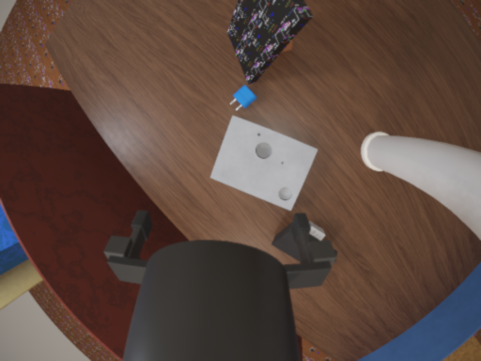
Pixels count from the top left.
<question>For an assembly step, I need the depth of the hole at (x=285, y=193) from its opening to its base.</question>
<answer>approximately 0.8 centimeters</answer>
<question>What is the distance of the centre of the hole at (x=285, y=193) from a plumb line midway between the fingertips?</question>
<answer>approximately 8.7 centimeters</answer>
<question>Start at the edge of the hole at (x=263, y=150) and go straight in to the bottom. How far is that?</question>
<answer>approximately 1.9 centimeters</answer>
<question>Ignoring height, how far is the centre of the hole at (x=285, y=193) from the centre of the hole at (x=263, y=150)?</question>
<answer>approximately 10.5 centimeters</answer>
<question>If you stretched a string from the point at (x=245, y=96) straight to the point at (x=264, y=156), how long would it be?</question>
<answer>approximately 13.8 centimeters</answer>
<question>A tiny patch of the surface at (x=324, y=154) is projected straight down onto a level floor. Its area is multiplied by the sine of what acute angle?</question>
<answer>approximately 90 deg</answer>
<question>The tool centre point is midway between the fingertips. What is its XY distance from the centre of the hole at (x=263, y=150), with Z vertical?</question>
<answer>approximately 3.5 centimeters</answer>
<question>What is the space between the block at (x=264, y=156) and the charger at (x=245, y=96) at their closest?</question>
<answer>approximately 1.3 centimeters</answer>
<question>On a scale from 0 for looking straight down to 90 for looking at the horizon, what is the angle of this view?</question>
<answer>approximately 15 deg</answer>
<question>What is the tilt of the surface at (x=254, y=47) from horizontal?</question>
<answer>approximately 67 deg</answer>
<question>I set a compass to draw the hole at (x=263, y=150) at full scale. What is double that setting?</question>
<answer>approximately 3.5 centimeters</answer>
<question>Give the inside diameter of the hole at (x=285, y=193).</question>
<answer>approximately 3.0 centimeters</answer>
